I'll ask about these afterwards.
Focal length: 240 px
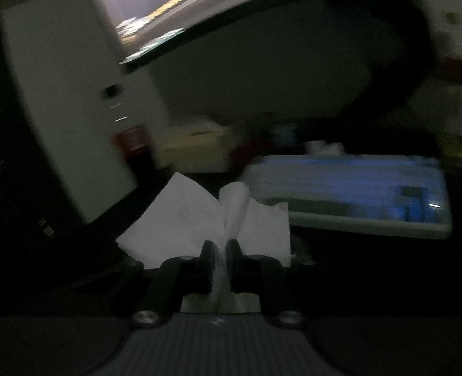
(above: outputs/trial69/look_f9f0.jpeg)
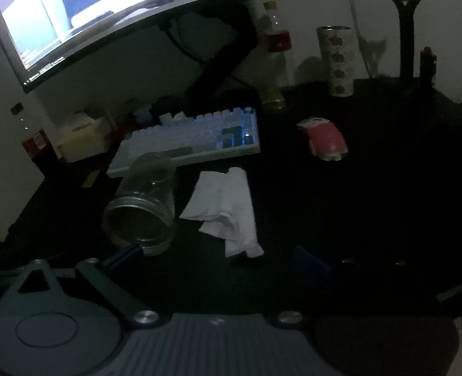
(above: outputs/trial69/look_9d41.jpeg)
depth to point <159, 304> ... 246 millimeters
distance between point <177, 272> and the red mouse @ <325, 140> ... 285 millimeters
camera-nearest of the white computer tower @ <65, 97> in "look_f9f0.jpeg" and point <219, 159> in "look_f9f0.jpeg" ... point <219, 159> in "look_f9f0.jpeg"
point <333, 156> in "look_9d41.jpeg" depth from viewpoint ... 349 millimeters
